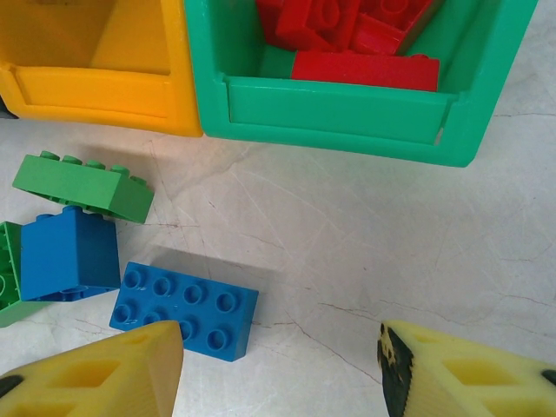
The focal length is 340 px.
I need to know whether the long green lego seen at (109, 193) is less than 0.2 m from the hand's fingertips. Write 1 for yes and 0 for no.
1

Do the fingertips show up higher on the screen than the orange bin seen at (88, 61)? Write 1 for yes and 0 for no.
0

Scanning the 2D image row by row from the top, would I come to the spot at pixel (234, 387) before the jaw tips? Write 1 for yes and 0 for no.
0

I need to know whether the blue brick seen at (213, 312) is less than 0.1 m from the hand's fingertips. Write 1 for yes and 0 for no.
1

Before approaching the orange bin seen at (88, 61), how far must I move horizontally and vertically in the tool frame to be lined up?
0.126 m left, 0.062 m up

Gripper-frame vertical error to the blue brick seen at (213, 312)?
0.036 m down

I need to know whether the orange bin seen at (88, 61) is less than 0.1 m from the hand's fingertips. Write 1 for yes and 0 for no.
0

